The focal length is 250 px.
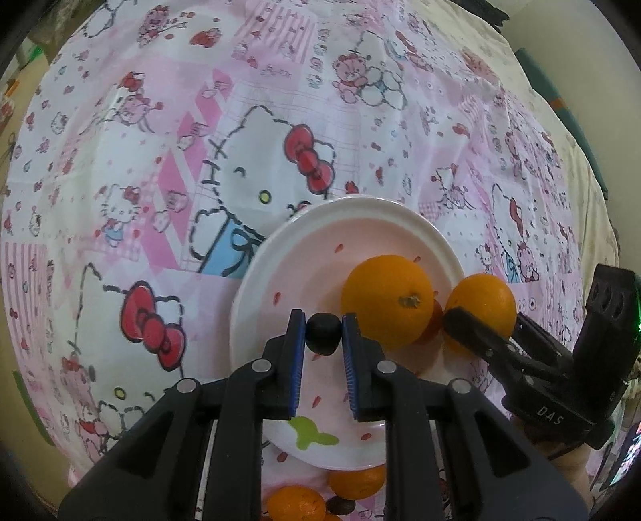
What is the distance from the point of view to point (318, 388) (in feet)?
0.503

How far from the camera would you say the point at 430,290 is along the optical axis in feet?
0.476

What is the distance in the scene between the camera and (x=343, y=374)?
16.3 centimetres

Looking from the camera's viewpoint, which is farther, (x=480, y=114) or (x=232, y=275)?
(x=480, y=114)

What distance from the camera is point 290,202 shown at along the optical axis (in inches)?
6.50

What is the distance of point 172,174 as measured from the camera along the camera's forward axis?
126 millimetres

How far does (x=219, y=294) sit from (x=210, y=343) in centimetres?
2.9

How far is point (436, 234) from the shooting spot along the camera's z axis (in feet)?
0.617

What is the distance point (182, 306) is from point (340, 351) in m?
0.109

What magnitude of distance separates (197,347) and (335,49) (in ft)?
1.054

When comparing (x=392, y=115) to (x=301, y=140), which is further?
(x=392, y=115)

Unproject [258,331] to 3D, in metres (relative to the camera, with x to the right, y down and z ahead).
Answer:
(-0.037, 0.043, 0.135)

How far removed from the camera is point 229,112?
154mm

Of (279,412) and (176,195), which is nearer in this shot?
(279,412)

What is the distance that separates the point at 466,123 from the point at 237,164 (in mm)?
310

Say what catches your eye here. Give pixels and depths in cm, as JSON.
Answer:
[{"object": "resting orange", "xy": [386, 306], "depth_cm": 13.3}, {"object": "white plate", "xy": [280, 256], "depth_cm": 14.4}, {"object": "small dark round fruit", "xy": [322, 333], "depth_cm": 11.1}]

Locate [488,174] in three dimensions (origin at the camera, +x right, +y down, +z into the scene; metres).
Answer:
(0.236, -0.116, 0.277)

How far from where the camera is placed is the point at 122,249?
0.329 feet
